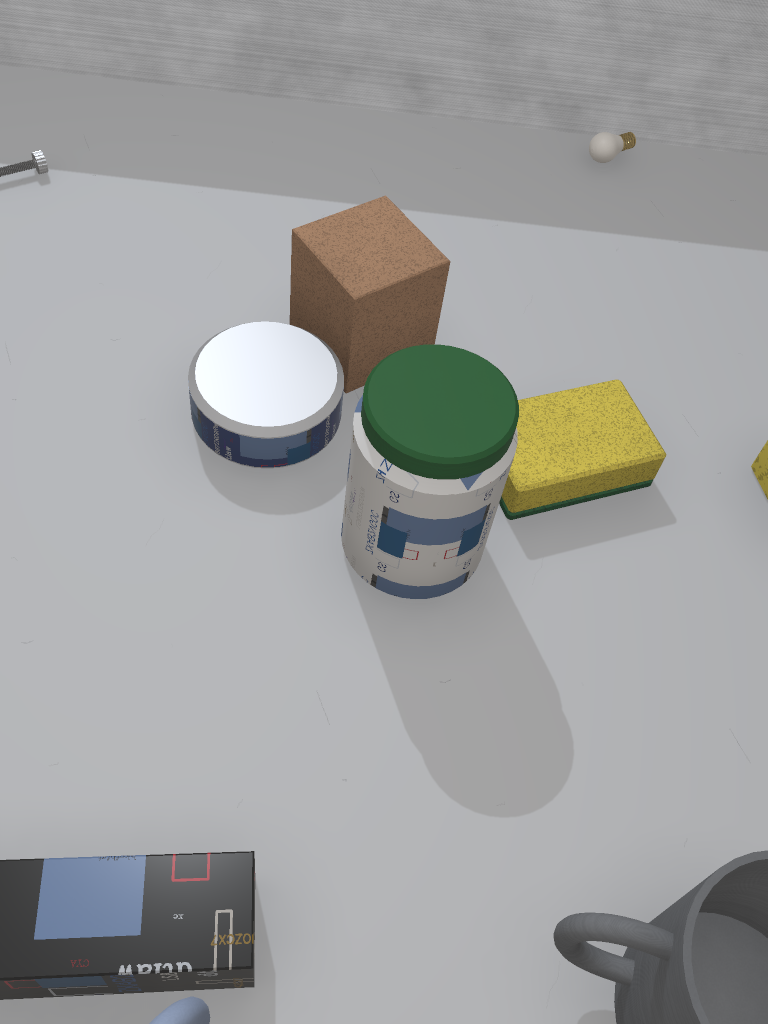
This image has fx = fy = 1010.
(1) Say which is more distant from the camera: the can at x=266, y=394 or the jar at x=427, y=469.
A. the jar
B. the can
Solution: B
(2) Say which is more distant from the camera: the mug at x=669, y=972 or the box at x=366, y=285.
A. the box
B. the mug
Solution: A
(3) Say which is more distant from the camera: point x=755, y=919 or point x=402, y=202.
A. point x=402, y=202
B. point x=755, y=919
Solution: A
